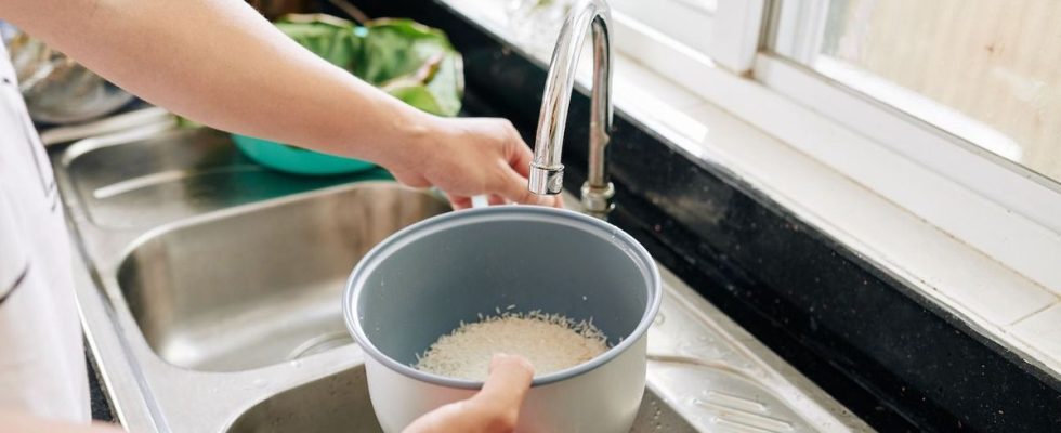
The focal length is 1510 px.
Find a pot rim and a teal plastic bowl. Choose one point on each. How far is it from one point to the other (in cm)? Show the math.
Pot rim: pixel (496, 215), depth ≈ 122.8 cm
Teal plastic bowl: pixel (297, 158), depth ≈ 156.3 cm
Offset in the image plane ≈ 22.2 cm
Depth offset = 156.3 - 122.8 = 33.5 cm
Distance = √(offset in the image plane² + depth offset²) = √(22.2² + 33.5²) = 40.2 cm
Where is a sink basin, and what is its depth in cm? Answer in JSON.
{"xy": [260, 276], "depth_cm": 156.4}
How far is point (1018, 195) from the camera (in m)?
1.229
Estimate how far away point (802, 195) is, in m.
1.313
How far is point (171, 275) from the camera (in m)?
1.513
